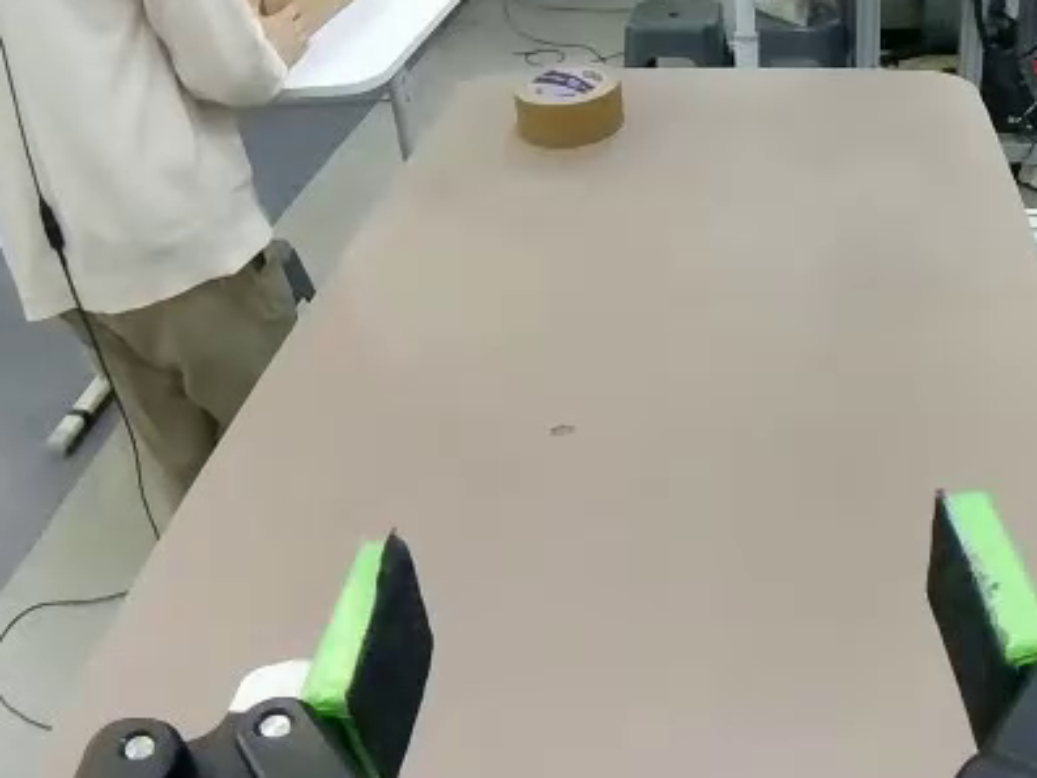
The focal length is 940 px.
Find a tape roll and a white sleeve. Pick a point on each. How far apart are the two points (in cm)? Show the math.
Tape roll: at (570, 105), depth ≈ 91.6 cm
White sleeve: at (228, 63), depth ≈ 88.8 cm
Offset across the image ≈ 35.1 cm
Depth offset = 91.6 − 88.8 = 2.8 cm
Straight-line distance = √(offset across the image² + depth offset²) = √(35.1² + 2.8²) = 35.2 cm
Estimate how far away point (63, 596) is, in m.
1.530
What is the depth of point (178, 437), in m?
1.205
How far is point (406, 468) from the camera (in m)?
0.595
